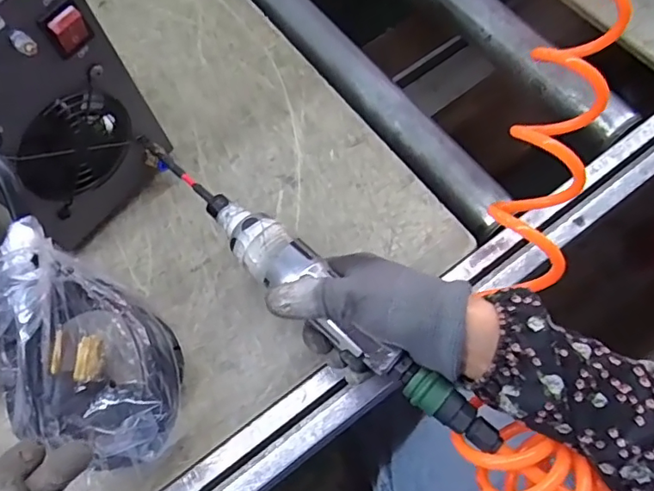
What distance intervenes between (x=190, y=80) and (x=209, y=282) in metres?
0.209

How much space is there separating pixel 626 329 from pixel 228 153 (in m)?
1.266

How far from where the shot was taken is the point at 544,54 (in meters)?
0.379

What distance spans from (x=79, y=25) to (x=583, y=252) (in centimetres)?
133.0

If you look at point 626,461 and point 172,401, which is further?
point 172,401

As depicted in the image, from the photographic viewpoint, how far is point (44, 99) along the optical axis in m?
0.343

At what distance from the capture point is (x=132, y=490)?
0.385m

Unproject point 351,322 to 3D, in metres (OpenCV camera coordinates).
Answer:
(0.015, 0.047, 0.327)

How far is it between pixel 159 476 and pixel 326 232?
0.224 m

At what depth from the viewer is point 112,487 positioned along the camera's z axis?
1.259ft

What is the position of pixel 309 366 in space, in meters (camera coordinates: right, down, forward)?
(-0.013, 0.092, 0.409)

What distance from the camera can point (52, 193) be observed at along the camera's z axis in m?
0.400

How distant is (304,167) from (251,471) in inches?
9.83

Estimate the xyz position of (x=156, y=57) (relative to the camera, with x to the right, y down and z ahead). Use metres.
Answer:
(-0.170, -0.187, 0.535)

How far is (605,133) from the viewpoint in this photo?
1.614ft

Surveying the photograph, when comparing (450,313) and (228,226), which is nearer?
(450,313)

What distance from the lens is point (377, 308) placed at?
12.34 inches

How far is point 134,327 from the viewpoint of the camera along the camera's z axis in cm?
34.9

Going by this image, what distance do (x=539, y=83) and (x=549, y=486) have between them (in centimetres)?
36.7

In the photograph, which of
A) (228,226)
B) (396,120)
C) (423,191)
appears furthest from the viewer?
(396,120)

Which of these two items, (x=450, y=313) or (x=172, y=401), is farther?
(x=172, y=401)

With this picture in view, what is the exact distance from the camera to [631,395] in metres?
0.305

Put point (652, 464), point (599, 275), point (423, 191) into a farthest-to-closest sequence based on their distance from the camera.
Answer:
point (599, 275), point (423, 191), point (652, 464)
